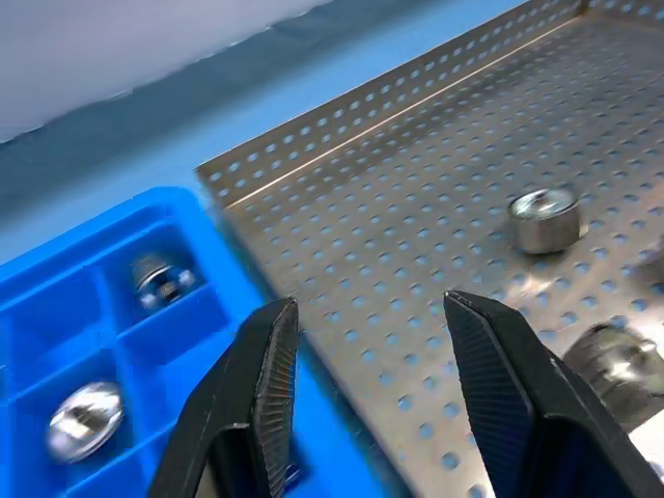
At what distance from the camera does the spot at pixel x=533, y=199 appear?
A: 22.4 cm
B: 11.8 cm
A
Out of the spot at pixel x=589, y=230 and the spot at pixel x=448, y=78, which one is the farther away?
A: the spot at pixel x=448, y=78
B: the spot at pixel x=589, y=230
A
Determine whether the spot at pixel x=209, y=248 or the spot at pixel x=506, y=386 is closer to the camera.
A: the spot at pixel x=506, y=386
B: the spot at pixel x=209, y=248
A
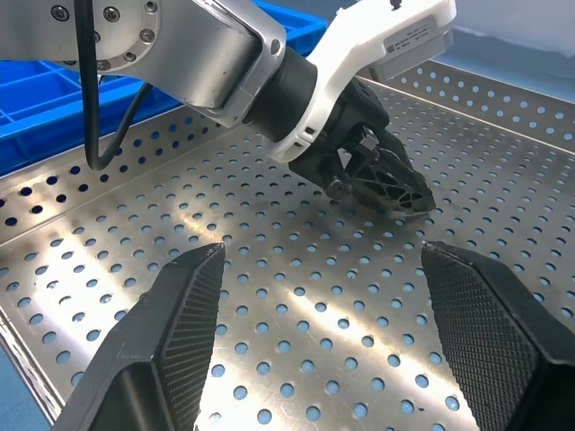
At what distance from the camera does the spot at pixel x=172, y=70 appear?
A: 17.0 cm
B: 32.9 cm
A
Out of the spot at pixel x=227, y=370 and the spot at pixel x=17, y=202, which one is the farther away?
A: the spot at pixel x=227, y=370
B: the spot at pixel x=17, y=202
B
Determine whether the spot at pixel x=51, y=408 or the spot at pixel x=395, y=167 is closer to the camera.
A: the spot at pixel x=51, y=408
B: the spot at pixel x=395, y=167
A
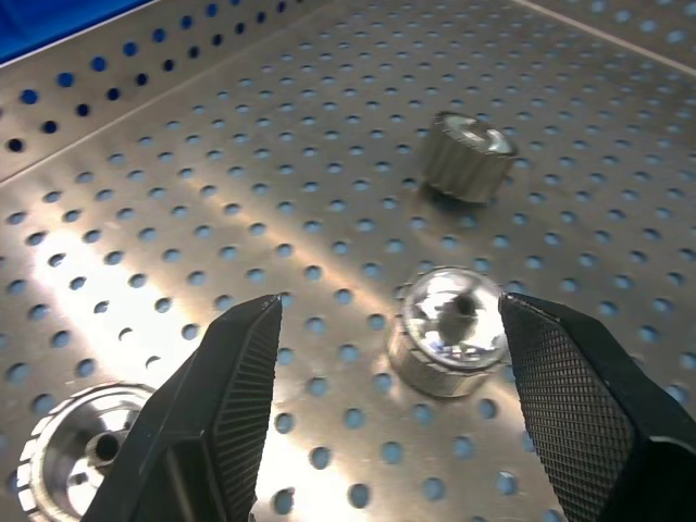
At what distance from the camera does the spot at pixel x=547, y=189 appear?
A: 14.2 cm
B: 28.6 cm
C: 20.2 cm
D: 40.5 cm
C
Out of the spot at pixel x=401, y=460 and the spot at pixel x=663, y=206, which one is the farther away?
A: the spot at pixel x=401, y=460
B: the spot at pixel x=663, y=206
B
Determine whether the spot at pixel x=191, y=194 or the spot at pixel x=404, y=475 is closer to the camera.
A: the spot at pixel x=191, y=194
B: the spot at pixel x=404, y=475
B
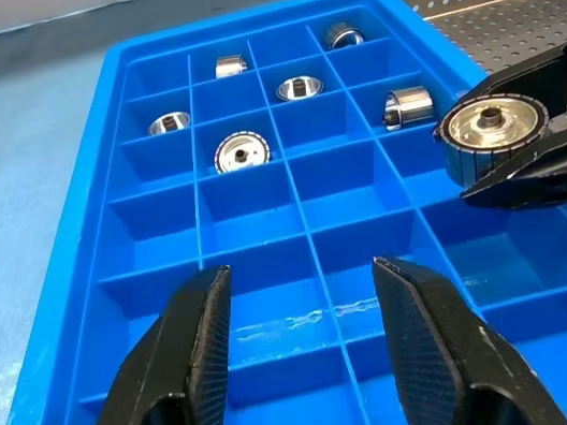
At what distance from the camera does the spot at pixel x=96, y=100 appear?
A: 18.5 cm
B: 27.0 cm
B
Out of the spot at pixel x=249, y=335 and the spot at pixel x=477, y=35, which one is the farther away?
A: the spot at pixel x=477, y=35
B: the spot at pixel x=249, y=335
A
Determine whether the spot at pixel x=56, y=275 or the spot at pixel x=124, y=122 is closer to the camera.
A: the spot at pixel x=56, y=275
B: the spot at pixel x=124, y=122
A
